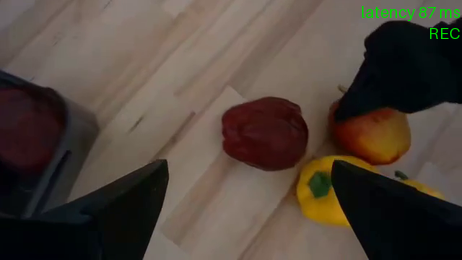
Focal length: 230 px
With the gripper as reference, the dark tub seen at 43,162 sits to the left.
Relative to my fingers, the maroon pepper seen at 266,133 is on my right.
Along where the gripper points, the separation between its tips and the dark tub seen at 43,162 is 70 mm.
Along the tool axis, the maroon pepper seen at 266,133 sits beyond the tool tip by 99 mm.
